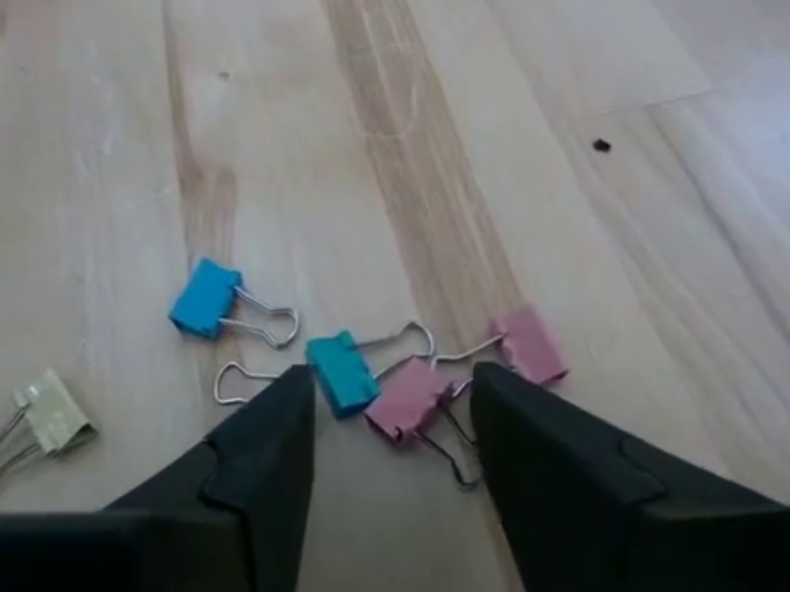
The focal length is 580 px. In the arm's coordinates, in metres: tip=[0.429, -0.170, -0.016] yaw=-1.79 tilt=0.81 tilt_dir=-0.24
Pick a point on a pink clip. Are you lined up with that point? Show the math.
Pink clip: at (404, 399)
Spot straight below the gripper: (389, 382)
Error right in the picture ≈ 0.001 m
Error up in the picture ≈ -0.006 m
Picture right, in the arm's axes = (cos(yaw), sin(yaw)) = (cos(-1.79), sin(-1.79)) = (-0.217, -0.976)
Picture up, in the arm's axes = (-sin(yaw), cos(yaw)) = (0.976, -0.217)
Move = error right × picture right + error up × picture up = 0.001 × (-0.217, -0.976) + (-0.006) × (0.976, -0.217) = (-0.006, 0.000) m
Goal = tip + move = (0.429, -0.170) + (-0.006, 0.000) = (0.423, -0.170) m
Length of the move = √((-0.006)² + 0.000²) = 0.006 m
Lined up (within 0.02 m)? 0.006 < 0.02, so yes
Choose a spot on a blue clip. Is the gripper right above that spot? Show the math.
Blue clip: at (207, 297)
Spot straight below the gripper: (389, 382)
Error right in the picture ≈ -0.035 m
Error up in the picture ≈ 0.013 m
Picture right, in the arm's axes = (cos(yaw), sin(yaw)) = (cos(-1.79), sin(-1.79)) = (-0.217, -0.976)
Picture up, in the arm's axes = (-sin(yaw), cos(yaw)) = (0.976, -0.217)
Move = error right × picture right + error up × picture up = -0.035 × (-0.217, -0.976) + 0.013 × (0.976, -0.217) = (0.020, 0.031) m
Goal = tip + move = (0.429, -0.170) + (0.020, 0.031) = (0.449, -0.139) m
Length of the move = √(0.020² + 0.031²) = 0.037 m
Lined up (within 0.02 m)? 0.037 ≥ 0.02, so no
